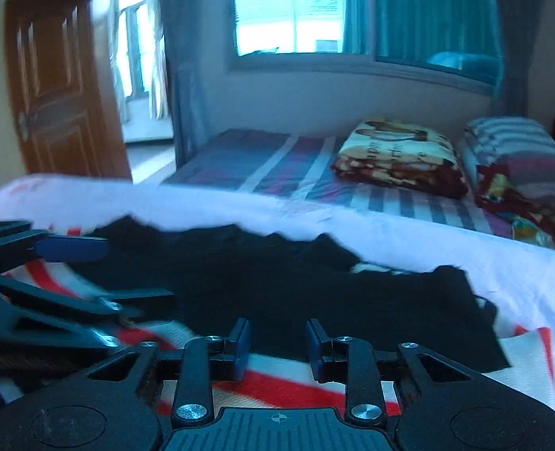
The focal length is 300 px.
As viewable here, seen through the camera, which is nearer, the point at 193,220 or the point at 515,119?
the point at 193,220

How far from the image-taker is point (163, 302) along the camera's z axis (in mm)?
159

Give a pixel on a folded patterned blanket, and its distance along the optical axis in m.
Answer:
(399,158), 0.982 m

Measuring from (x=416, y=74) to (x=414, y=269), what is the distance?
1.568 metres

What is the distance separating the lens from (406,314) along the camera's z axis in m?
0.183

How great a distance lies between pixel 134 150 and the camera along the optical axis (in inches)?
127.02

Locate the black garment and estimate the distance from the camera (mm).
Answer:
[279, 281], 223 mm

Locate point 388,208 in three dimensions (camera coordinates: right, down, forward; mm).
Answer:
(350, -57, 893)

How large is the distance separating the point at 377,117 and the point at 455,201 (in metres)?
0.738

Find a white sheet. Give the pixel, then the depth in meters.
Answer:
(498, 265), 0.238 meters

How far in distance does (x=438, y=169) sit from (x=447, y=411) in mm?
1058

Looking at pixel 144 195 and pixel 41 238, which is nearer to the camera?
pixel 41 238

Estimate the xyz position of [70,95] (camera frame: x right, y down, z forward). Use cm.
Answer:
(-151.3, -100.8, 164.5)

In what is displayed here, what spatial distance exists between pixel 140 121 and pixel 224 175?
285.4cm

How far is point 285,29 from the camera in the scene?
1531mm

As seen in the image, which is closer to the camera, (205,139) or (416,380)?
(416,380)

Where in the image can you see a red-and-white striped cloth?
(279, 381)

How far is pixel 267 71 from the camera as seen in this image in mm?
1588

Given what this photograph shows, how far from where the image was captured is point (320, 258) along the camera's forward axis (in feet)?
0.804

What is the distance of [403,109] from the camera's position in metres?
1.445

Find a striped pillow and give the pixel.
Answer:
[527,154]

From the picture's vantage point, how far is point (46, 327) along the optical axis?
3.58 inches
